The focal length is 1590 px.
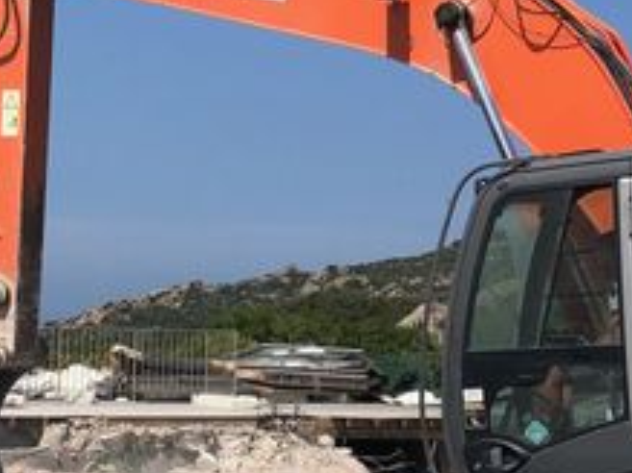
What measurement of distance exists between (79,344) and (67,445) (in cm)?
1004

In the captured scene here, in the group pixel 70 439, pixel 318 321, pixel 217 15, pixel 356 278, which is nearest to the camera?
pixel 217 15

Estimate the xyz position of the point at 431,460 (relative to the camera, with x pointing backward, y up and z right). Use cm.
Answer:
(-750, -104, 53)

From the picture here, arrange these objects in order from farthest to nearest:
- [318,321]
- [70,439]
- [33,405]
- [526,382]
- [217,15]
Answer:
[318,321]
[33,405]
[70,439]
[217,15]
[526,382]

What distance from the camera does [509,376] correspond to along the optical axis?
7.00 metres

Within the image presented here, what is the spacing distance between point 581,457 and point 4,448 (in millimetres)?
9783

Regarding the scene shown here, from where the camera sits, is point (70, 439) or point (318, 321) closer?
point (70, 439)

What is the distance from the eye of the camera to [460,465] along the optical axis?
23.4 feet

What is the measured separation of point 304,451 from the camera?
649 inches

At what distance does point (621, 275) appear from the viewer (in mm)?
6636

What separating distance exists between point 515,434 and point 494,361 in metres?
0.32

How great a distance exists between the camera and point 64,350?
2451cm

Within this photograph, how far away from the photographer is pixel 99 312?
47.6 meters

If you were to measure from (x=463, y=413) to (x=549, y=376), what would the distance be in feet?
1.44

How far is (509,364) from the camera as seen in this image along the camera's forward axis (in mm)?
6998

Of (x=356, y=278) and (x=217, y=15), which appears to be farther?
(x=356, y=278)

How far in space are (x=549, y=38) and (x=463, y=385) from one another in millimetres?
1857

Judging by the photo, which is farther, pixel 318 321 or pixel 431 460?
pixel 318 321

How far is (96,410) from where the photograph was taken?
57.7ft

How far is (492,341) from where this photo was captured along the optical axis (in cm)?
706

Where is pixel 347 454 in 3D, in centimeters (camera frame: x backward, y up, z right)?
(-1693, -231, 34)

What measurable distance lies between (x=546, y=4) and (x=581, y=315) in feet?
6.07

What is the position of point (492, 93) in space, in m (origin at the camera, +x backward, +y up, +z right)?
(-8.01, 0.69, 0.85)
